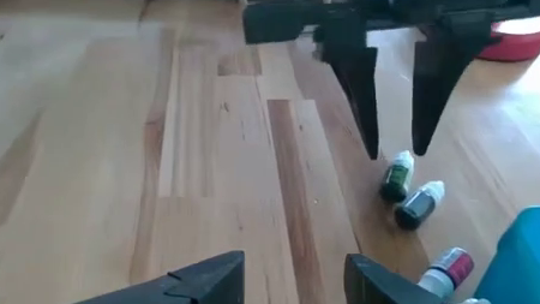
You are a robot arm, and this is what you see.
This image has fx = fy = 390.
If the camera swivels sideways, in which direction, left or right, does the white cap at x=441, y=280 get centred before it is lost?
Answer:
right
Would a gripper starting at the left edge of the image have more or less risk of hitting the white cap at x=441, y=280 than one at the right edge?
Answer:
less
